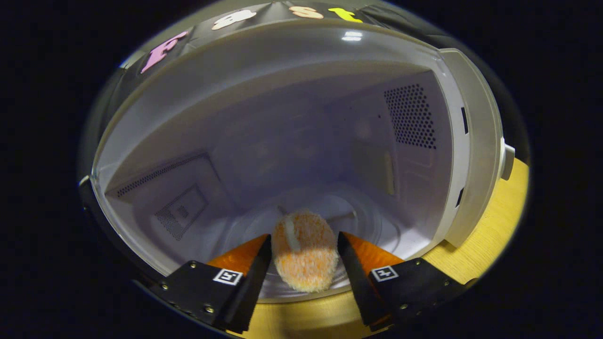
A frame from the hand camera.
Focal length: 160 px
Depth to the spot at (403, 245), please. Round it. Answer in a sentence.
From the lens, the spot at (403, 245) is about 11cm away.

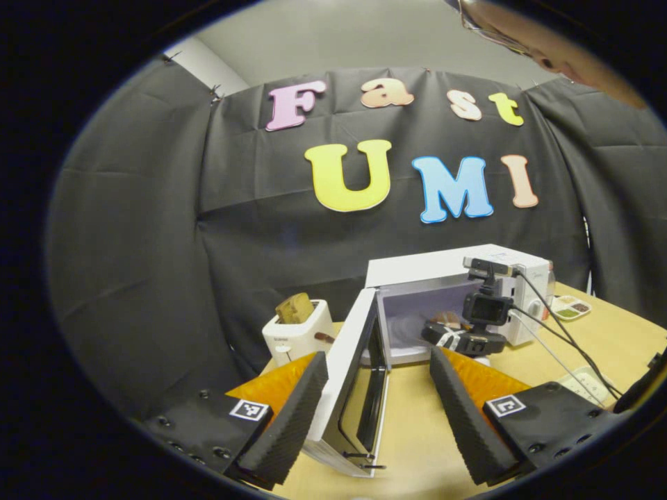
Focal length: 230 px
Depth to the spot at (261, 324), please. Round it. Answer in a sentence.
From the lens, the spot at (261, 324) is about 88cm away.

